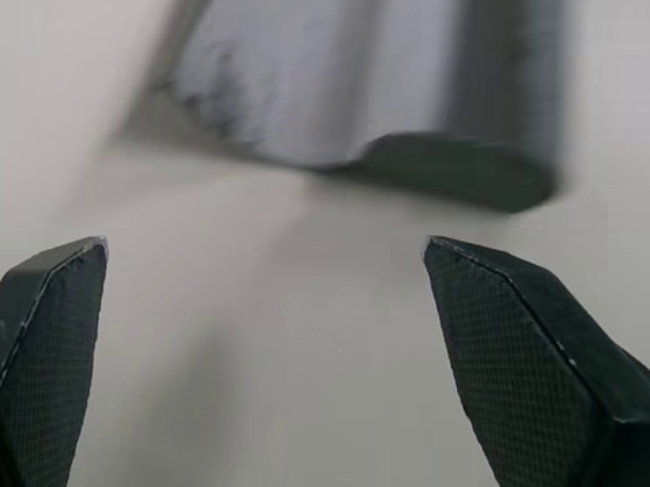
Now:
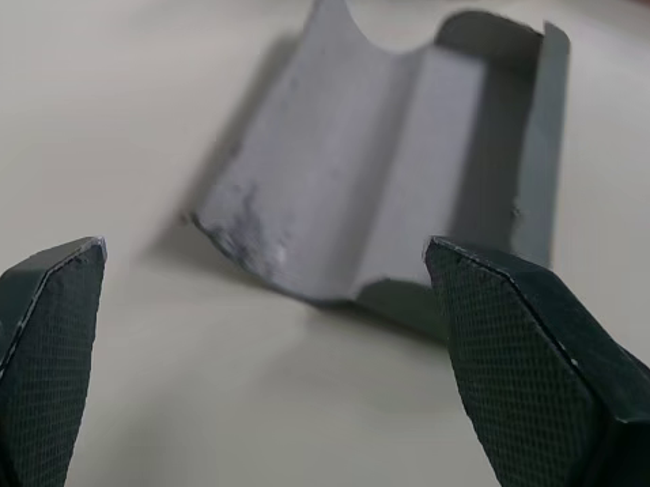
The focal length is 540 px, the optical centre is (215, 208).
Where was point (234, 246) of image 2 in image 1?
[214, 115]
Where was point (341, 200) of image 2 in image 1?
[329, 51]
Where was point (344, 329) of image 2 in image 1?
[345, 194]
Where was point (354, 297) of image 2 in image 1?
[352, 159]
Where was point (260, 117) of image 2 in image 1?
out of view
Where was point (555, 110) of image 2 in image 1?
out of view
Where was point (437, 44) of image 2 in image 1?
out of view
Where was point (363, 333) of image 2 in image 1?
[366, 196]
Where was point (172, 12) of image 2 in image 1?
out of view
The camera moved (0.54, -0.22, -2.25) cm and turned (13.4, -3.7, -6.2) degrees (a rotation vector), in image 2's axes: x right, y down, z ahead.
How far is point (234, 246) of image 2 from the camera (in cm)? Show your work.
Same point in image 1: (214, 115)
Lens distortion: small
Corrected for the turn = (214, 115) rotated by (-13.4, 3.7, 6.2) degrees = (252, 244)
Parallax in x = 252 - 234 = 18 px
Pixels from centre = 252 - 215 = 37 px
Depth = (focal length * move right - pixels from centre * move ahead) / parallax = (540 * 0.54 - 37 * (-2.25)) / 18 = (291.6 - (-83.25)) / 18 = 374.85 / 18 = 20.8 cm
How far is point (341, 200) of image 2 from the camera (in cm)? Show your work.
Same point in image 1: (329, 51)
Lens distortion: small
Corrected for the turn = (329, 51) rotated by (-13.4, 3.7, 6.2) degrees = (371, 194)
Parallax in x = 371 - 341 = 30 px
Pixels from centre = 371 - 215 = 156 px
Depth = (focal length * move right - pixels from centre * move ahead) / parallax = (540 * 0.54 - 156 * (-2.25)) / 30 = (291.6 - (-351)) / 30 = 642.6 / 30 = 21.4 cm
